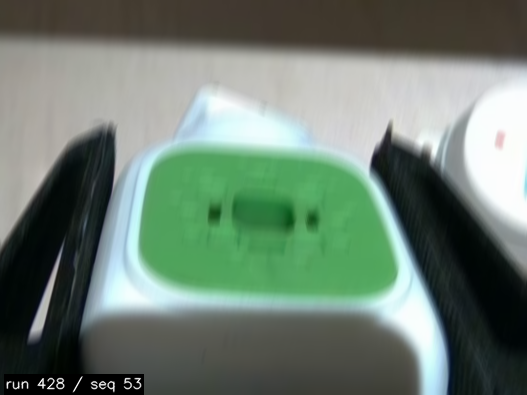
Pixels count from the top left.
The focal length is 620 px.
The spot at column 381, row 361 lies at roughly 6.8 cm from the camera.
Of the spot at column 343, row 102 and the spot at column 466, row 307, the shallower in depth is the spot at column 466, row 307.
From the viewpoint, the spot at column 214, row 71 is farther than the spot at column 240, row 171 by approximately 14.3 cm.
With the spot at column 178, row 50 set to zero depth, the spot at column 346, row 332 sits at -16.2 cm.
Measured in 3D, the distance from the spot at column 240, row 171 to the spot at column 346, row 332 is 2.7 cm.
